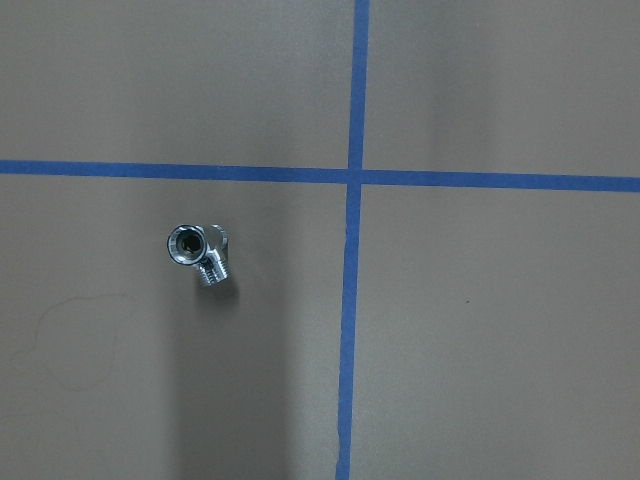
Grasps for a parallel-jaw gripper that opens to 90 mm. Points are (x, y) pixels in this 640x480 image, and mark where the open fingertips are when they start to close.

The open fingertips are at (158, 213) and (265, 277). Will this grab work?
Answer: Yes

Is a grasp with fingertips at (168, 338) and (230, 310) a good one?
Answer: No

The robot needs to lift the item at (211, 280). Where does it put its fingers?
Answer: [[173, 264], [238, 242]]

